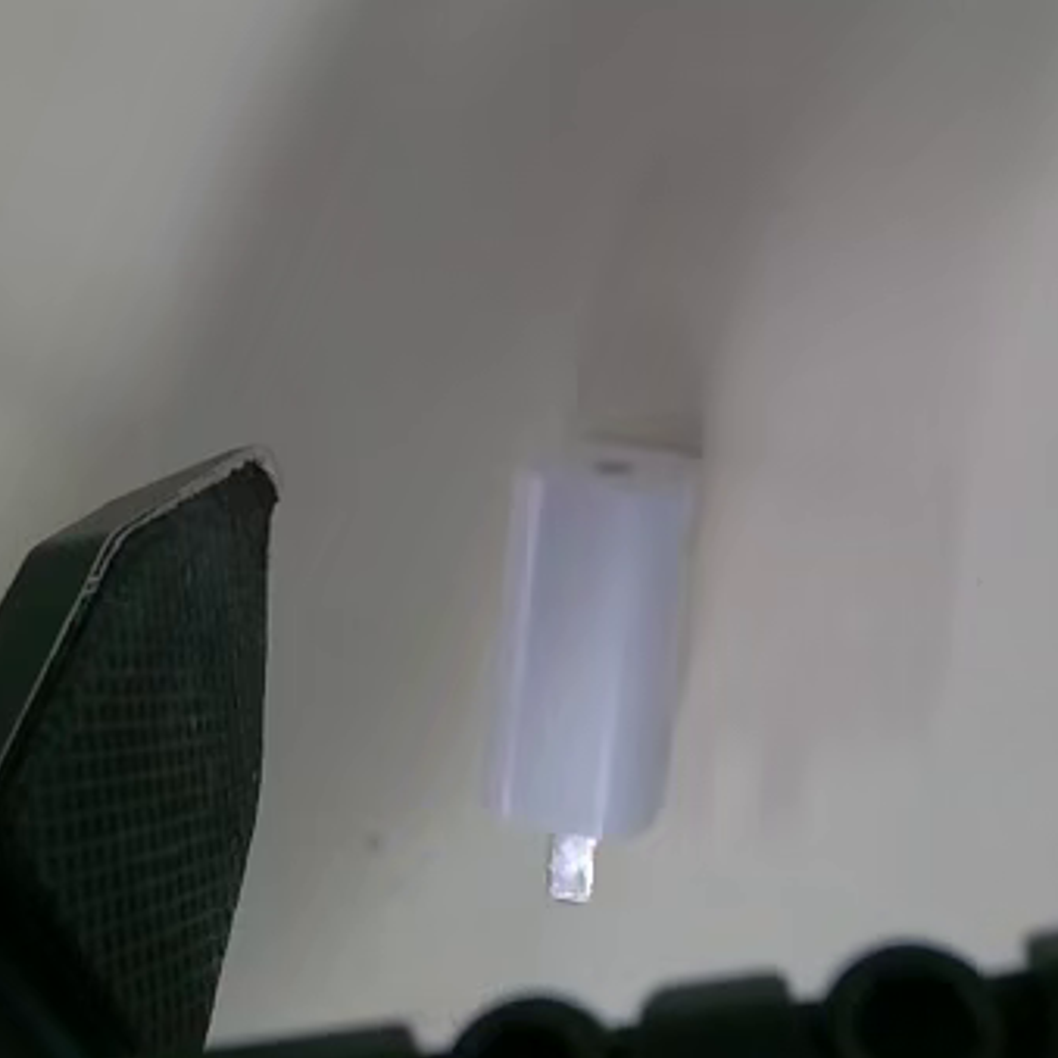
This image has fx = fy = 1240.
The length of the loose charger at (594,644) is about 6.6 centimeters.
